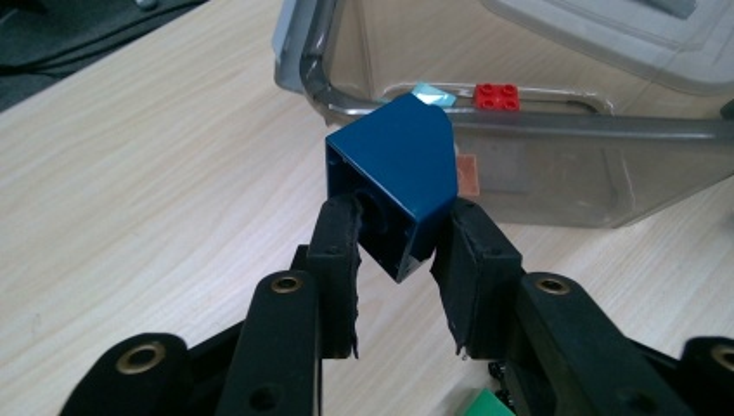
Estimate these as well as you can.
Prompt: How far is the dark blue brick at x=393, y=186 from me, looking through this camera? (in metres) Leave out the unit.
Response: 0.09

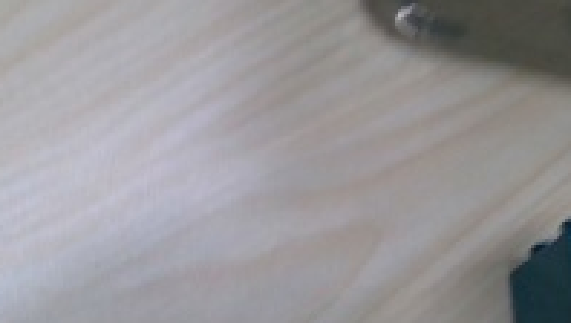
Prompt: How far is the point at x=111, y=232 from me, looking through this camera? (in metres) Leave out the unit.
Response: 0.17

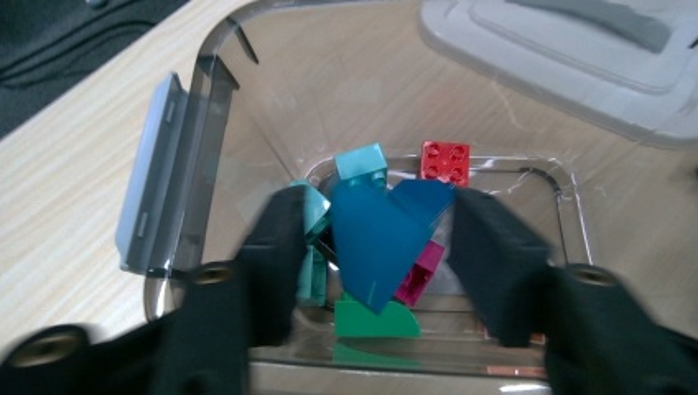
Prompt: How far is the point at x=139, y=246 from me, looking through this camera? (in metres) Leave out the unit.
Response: 0.14

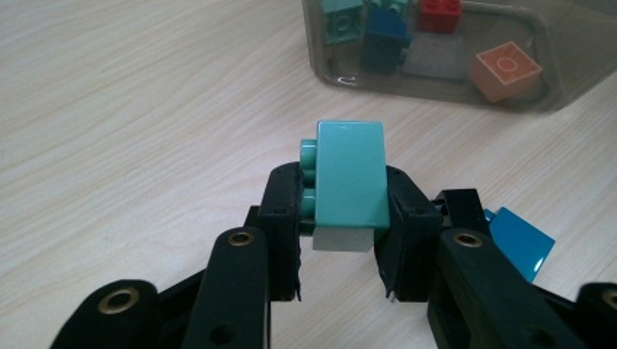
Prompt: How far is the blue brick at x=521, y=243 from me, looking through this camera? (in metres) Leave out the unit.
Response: 0.16

